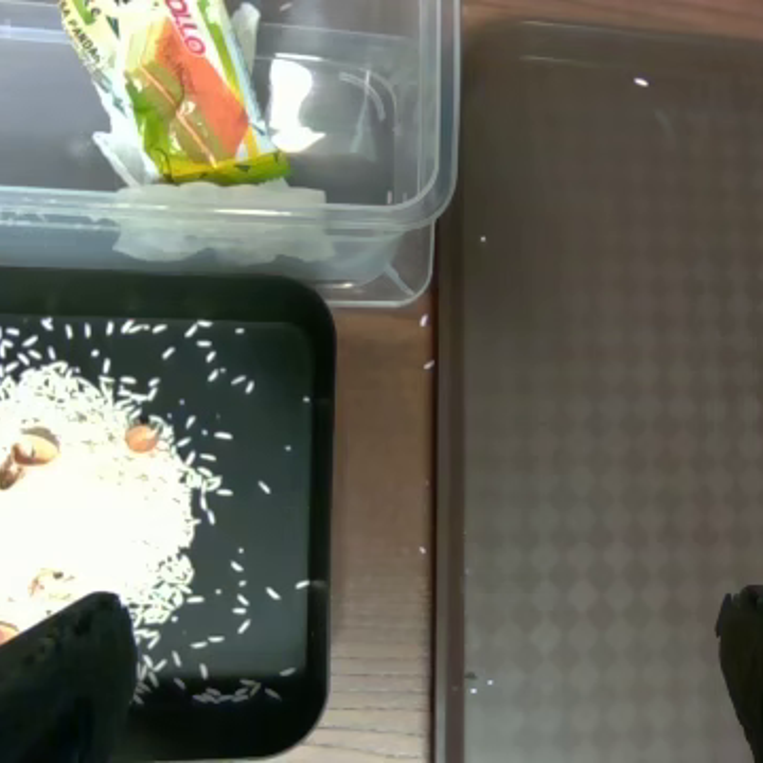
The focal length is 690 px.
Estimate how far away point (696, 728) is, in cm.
31.3
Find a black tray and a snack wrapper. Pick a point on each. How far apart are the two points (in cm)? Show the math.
Black tray: at (270, 329), depth ≈ 31.9 cm
Snack wrapper: at (155, 45), depth ≈ 25.1 cm
Offset across the image ≈ 10.3 cm
Depth offset = 31.9 - 25.1 = 6.8 cm
Total distance = √(offset across the image² + depth offset²) = √(10.3² + 6.8²) = 12.3 cm
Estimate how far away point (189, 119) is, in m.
0.27
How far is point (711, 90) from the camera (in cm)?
37.0
